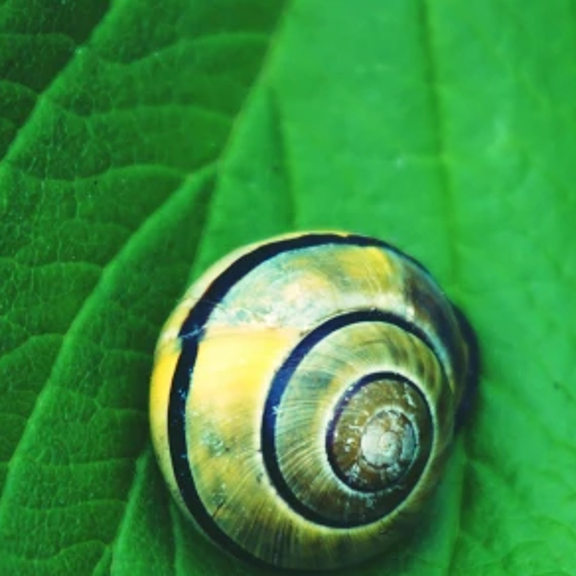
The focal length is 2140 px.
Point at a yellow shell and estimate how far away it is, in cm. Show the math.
Position in the image: (308, 399)
Endpoints: (233, 553), (383, 245)
Apparent span = sqrt((383 - 233)^2 + (553 - 245)^2) = 343 px
Physical span: about 2.1 cm
Depth = focal length * physical span / apparent span = 2140 * 2.1 / 343 = 13.1 cm
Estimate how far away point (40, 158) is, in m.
0.123
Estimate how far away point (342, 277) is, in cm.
13.1
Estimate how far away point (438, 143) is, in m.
0.134
